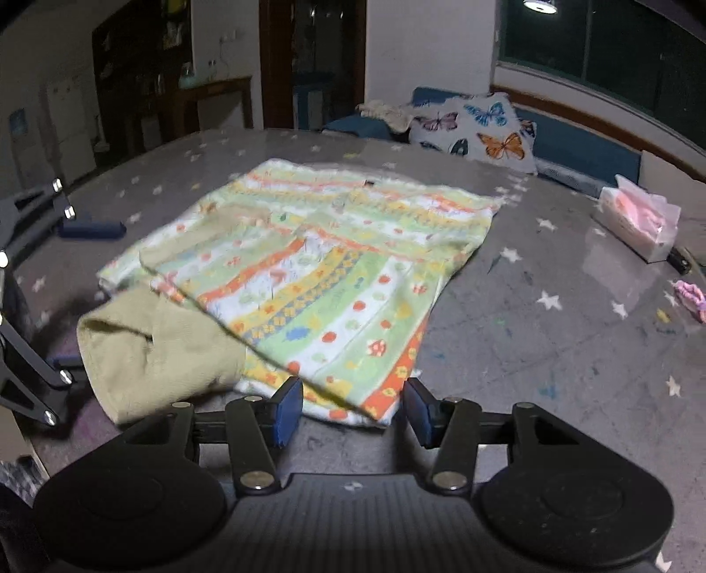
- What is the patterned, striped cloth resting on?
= The cloth is resting on a gray table.
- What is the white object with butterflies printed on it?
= It is a cushion.
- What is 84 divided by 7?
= 84 divided by 7 is 12.
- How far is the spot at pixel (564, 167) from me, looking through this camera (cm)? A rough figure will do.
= 138
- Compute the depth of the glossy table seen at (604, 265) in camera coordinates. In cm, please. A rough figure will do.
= 29
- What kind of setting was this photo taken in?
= It was taken indoors, in what looks like a room of a home.
